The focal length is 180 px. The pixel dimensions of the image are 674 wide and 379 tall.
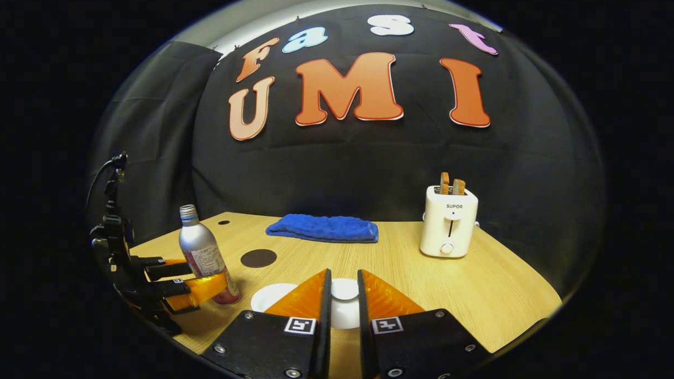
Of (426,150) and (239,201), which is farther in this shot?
(239,201)

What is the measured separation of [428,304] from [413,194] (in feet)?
1.35

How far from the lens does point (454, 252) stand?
30.4cm

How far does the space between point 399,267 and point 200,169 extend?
3.628 ft

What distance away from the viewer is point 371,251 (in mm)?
420

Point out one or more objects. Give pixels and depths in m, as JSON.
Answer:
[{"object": "dark round coaster", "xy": [258, 258], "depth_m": 0.383}, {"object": "bottle", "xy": [204, 256], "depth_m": 0.179}, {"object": "blue cloth", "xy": [323, 228], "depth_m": 0.530}, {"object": "toaster", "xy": [448, 221], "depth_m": 0.304}, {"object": "teacup lid", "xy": [344, 289], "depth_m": 0.121}]

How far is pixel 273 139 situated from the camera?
25.00 inches

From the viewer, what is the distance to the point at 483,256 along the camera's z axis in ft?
0.92

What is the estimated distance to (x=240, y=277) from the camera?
0.960ft

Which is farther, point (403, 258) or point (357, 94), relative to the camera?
point (357, 94)

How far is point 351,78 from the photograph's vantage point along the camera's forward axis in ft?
1.59

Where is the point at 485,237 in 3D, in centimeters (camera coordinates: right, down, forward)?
(43.3, 15.6, 35.6)

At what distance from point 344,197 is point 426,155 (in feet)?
1.05

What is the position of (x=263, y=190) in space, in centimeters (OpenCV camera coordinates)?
(-31.1, 0.3, 70.3)

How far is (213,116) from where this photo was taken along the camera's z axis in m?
0.72

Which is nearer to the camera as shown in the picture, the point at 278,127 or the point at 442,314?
the point at 442,314

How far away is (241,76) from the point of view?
63.3 centimetres

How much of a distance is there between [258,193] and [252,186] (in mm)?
48
